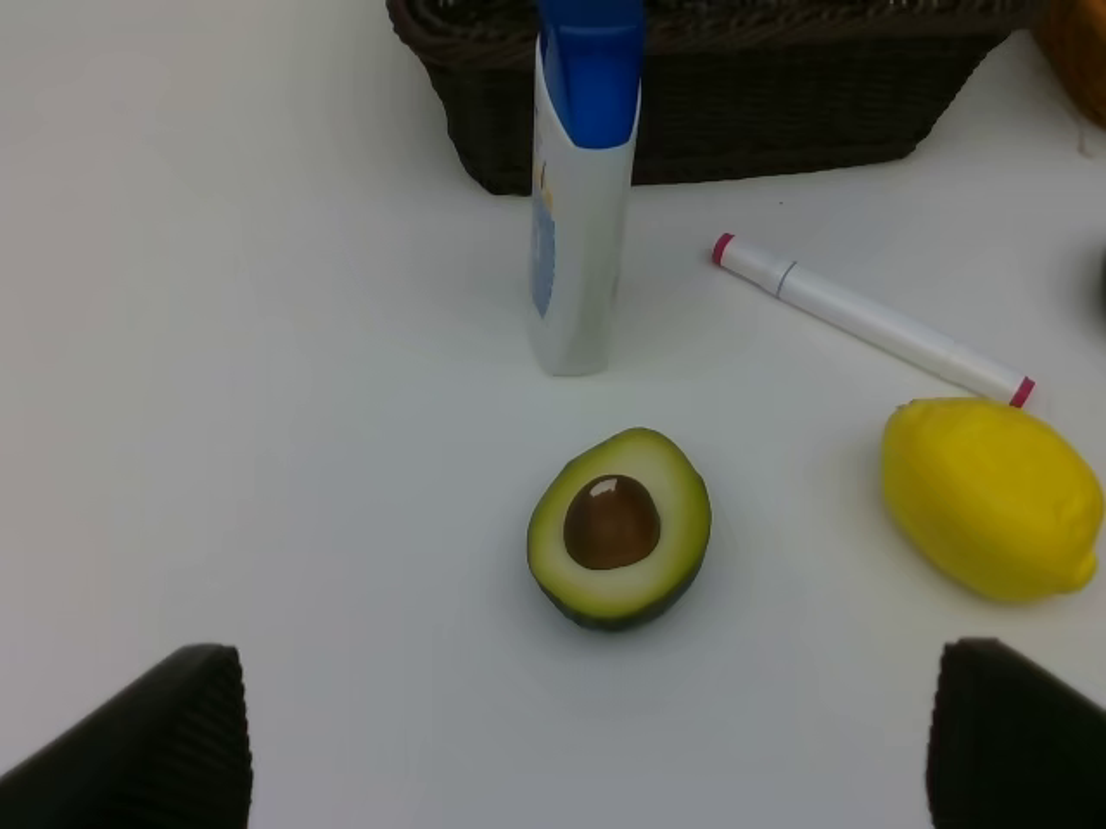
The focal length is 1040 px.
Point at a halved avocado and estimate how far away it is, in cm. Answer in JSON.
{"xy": [619, 529], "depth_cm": 37.8}
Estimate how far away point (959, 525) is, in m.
0.384
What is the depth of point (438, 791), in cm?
36.2
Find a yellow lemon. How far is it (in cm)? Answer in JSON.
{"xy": [991, 496], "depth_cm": 37.6}
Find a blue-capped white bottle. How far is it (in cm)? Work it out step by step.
Location: (581, 180)
Edge pixels: (532, 185), (629, 189)
Size in the image = √((629 − 532)² + (189 − 185)²) = 97 px
Actual size ≈ 3.7 cm
Distance from the camera = focal length × actual size ÷ size in the image = 1040 × 3.7 ÷ 97 = 39.7 cm
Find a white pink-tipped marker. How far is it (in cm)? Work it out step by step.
Location: (868, 318)
Edge pixels: (715, 245), (1025, 398)
Size in the image = √((1025 − 715)² + (398 − 245)²) = 346 px
Actual size ≈ 15.5 cm
Distance from the camera = focal length × actual size ÷ size in the image = 1040 × 15.5 ÷ 346 = 46.6 cm
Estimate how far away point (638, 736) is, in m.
0.375
